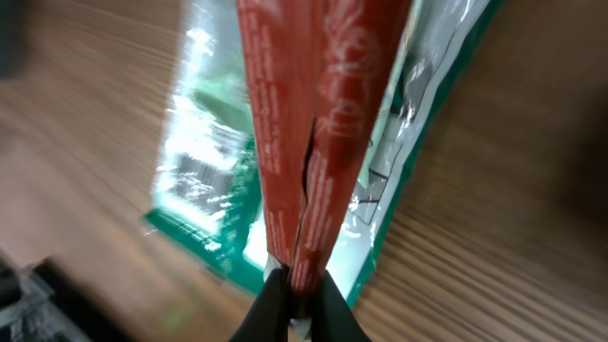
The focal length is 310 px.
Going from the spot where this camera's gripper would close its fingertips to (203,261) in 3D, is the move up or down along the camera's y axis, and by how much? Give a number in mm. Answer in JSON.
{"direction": "down", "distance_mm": 21}

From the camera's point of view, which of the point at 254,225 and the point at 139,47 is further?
the point at 139,47

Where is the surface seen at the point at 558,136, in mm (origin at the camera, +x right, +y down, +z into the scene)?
(95, -13, 112)

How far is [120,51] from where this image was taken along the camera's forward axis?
0.21m

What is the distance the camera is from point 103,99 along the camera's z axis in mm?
225

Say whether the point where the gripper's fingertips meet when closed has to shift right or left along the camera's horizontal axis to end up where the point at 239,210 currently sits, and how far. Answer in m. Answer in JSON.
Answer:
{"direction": "left", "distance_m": 0.034}

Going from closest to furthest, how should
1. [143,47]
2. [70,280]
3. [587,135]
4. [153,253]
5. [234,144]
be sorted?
[587,135], [234,144], [143,47], [153,253], [70,280]

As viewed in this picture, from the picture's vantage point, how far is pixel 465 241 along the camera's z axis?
13.5 cm

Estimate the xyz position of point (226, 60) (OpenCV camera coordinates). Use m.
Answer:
(-0.036, -0.054, 0.150)

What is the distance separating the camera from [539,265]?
0.407 ft

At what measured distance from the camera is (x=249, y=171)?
0.16 meters

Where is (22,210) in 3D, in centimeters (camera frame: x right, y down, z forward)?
(-29.8, 4.3, 32.6)

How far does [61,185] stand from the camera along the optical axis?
27.9cm

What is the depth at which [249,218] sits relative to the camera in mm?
169

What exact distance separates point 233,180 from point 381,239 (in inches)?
3.25

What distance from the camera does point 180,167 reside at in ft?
0.58

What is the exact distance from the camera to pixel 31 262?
34.4 centimetres

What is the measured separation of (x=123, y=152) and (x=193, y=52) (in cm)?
11.5

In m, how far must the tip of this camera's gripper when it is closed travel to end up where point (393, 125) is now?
0.07

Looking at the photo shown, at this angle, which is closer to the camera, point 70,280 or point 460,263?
point 460,263

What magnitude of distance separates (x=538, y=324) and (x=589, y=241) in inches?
1.64

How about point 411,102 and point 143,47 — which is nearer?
point 411,102

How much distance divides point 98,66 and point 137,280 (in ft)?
0.56

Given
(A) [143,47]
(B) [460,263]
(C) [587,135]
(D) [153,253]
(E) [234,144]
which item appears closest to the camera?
(C) [587,135]

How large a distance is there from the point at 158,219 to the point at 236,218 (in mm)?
60

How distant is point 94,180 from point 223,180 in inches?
6.04

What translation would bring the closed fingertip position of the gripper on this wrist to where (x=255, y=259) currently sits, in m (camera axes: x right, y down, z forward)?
(-0.026, 0.016, 0.080)
